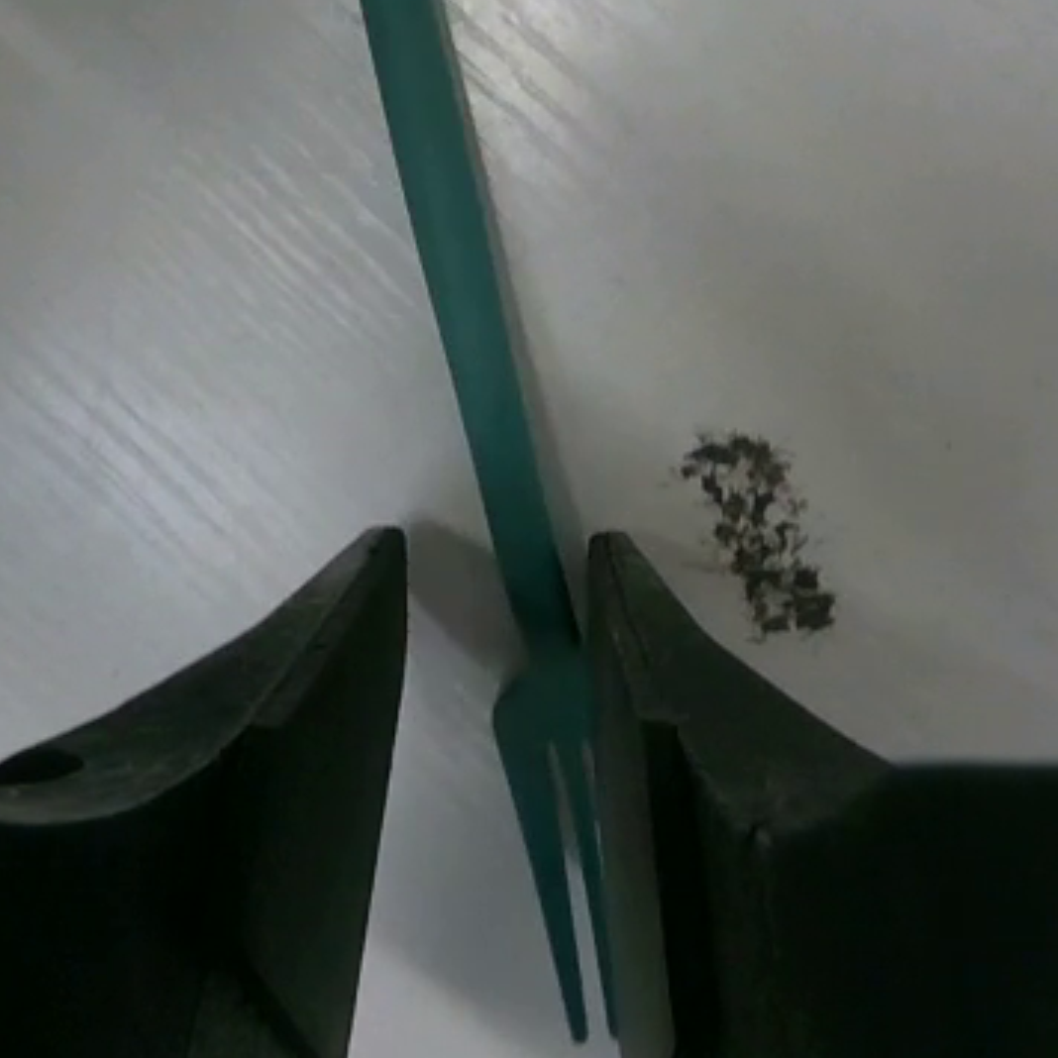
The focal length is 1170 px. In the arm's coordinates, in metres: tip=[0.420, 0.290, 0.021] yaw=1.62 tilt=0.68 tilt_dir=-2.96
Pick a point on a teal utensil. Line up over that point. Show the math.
Teal utensil: pixel (542, 720)
Where the gripper would land: (493, 553)
Offset right in the image: about 0.006 m
Offset up in the image: about -0.024 m
Image right, in the arm's axes = (cos(yaw), sin(yaw)) = (cos(1.62), sin(1.62)) = (-0.049, 0.999)
Image up, in the arm's axes = (-sin(yaw), cos(yaw)) = (-0.999, -0.049)
Move = offset right * image right + offset up * image up = 0.006 * (-0.049, 0.999) + (-0.024) * (-0.999, -0.049) = (0.024, 0.007) m
New position = tip + move = (0.420, 0.290) + (0.024, 0.007) = (0.444, 0.297) m
Length of the move = sqrt(0.024^2 + 0.007^2) = 0.025 m
Lined up before the move (within 0.02 m)? 0.025 >= 0.02, so no
